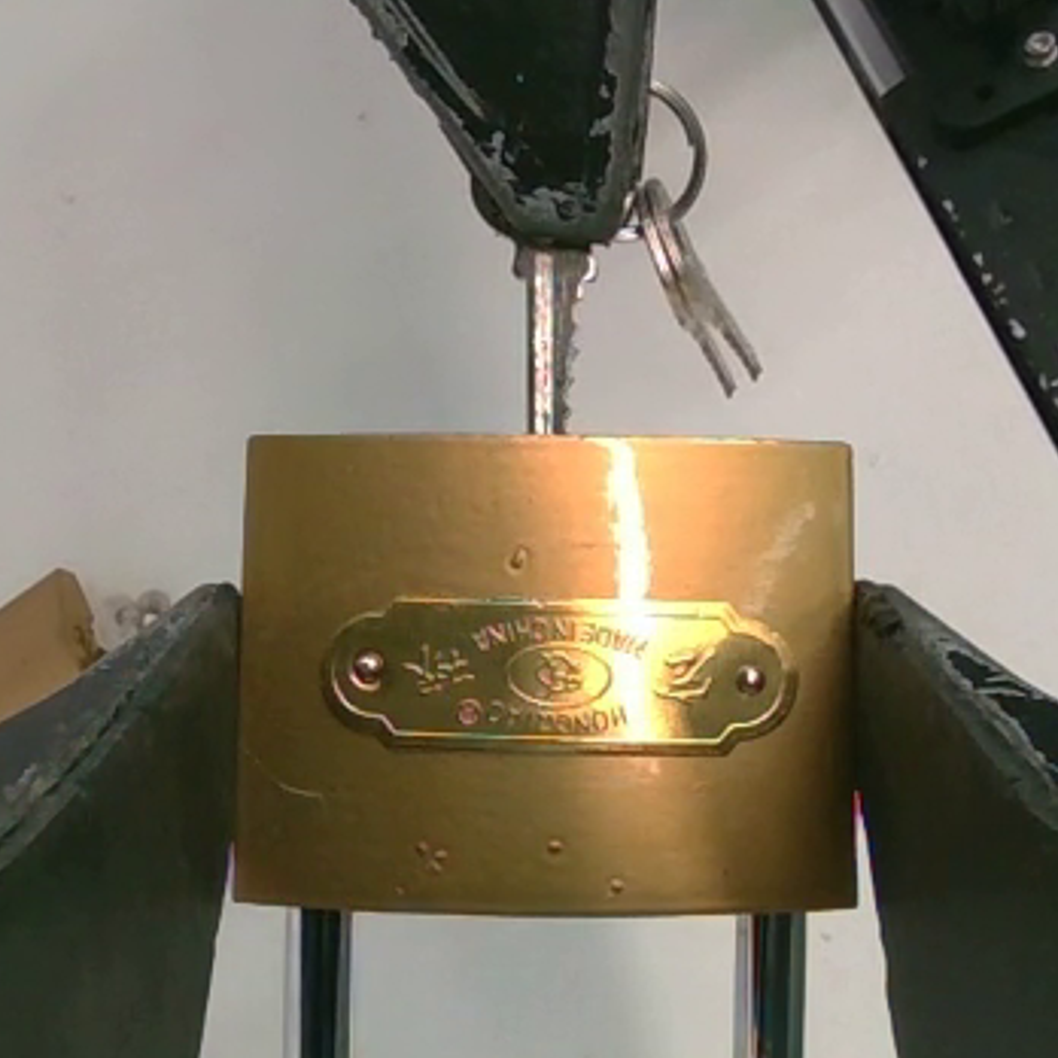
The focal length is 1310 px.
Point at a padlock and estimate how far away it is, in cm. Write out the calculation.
Position in the image: (545, 609)
Edge pixels: (545, 439), (545, 913)
Apparent span = 913 − 439 = 474 px
Physical span ≈ 4.9 cm
Depth = focal length × physical span ÷ apparent span = 1310 × 4.9 ÷ 474 = 13.5 cm
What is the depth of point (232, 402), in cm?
47.2
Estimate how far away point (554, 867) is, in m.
0.133
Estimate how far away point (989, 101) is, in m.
0.397
